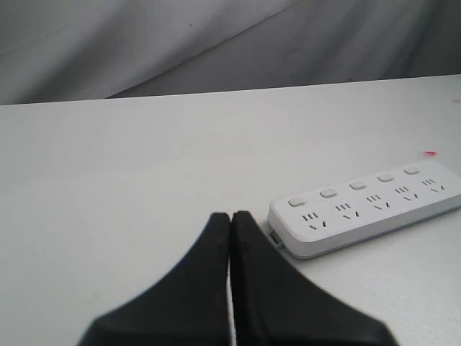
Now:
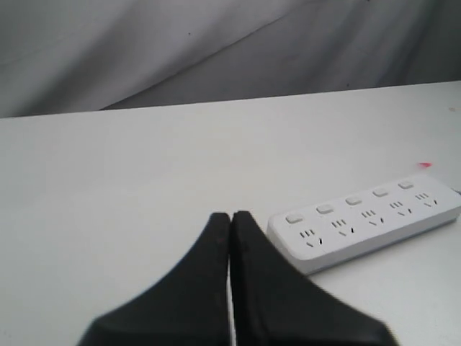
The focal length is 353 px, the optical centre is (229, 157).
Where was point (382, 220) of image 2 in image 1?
[387, 204]
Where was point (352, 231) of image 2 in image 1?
[357, 214]
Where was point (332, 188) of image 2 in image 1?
[335, 175]
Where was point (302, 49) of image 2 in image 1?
[304, 42]
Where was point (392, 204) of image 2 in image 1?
[397, 189]
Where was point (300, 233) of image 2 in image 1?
[303, 216]
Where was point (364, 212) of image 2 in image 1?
[368, 196]
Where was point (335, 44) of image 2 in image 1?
[338, 37]
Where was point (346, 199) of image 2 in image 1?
[350, 184]
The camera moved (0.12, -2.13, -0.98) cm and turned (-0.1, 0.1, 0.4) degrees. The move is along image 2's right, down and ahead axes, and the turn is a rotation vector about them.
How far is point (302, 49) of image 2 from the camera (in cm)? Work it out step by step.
Same point in image 1: (304, 42)
Lens distortion: small
With the camera's turn undone = (304, 42) rotated by (0.1, -0.1, -0.4) degrees = (303, 41)
Shift in y = 41 − 49 = -8 px, too small to triangulate
Estimated depth ≈ 101.6 cm
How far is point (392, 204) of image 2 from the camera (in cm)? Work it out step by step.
Same point in image 1: (397, 189)
Lens distortion: small
With the camera's turn undone = (397, 189) rotated by (0.1, -0.1, -0.4) degrees = (396, 187)
Shift in y = 187 − 204 = -17 px
Pixels from centre = 187 − 157 = 30 px
Depth = (focal length × move down − pixels from centre × move ahead) / shift = (353 × (-2.13) − 30 × (-0.98)) / (-17) = (-751.89 − (-29.4)) / (-17) = -722.49 / (-17) = 42.5 cm
